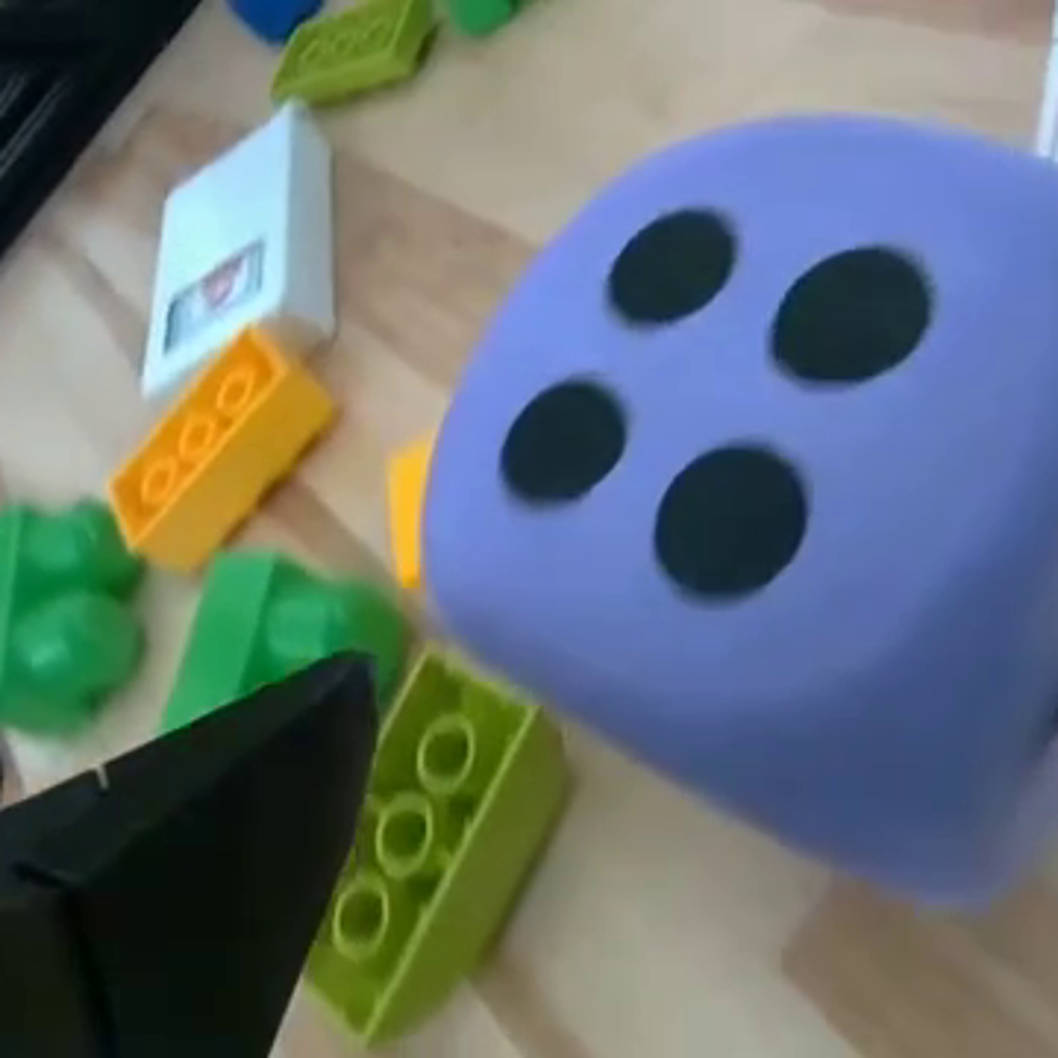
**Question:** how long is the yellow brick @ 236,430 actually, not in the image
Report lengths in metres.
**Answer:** 0.066 m.

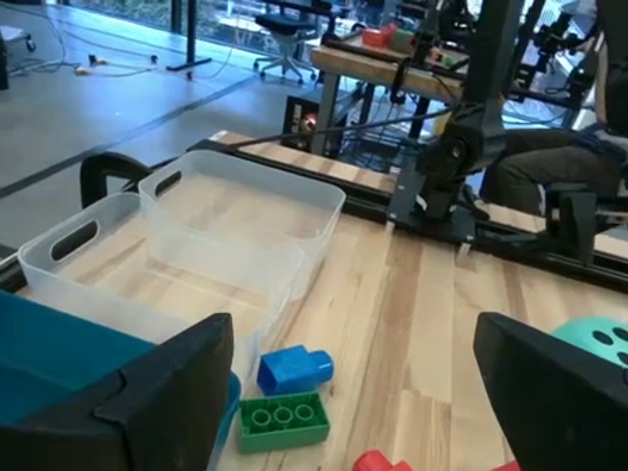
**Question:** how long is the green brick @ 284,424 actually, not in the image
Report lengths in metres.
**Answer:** 0.063 m.

